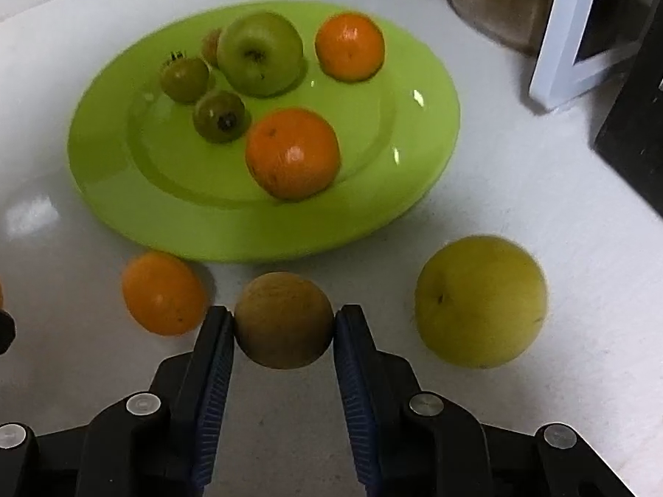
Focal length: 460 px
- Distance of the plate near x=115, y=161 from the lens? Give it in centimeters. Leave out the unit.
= 23.2
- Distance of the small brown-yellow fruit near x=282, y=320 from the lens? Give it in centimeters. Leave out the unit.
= 11.5
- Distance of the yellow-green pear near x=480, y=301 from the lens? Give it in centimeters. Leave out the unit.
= 13.7
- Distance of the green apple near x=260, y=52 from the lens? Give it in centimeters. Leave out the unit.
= 24.0
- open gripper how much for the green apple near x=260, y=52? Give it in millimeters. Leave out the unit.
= 51
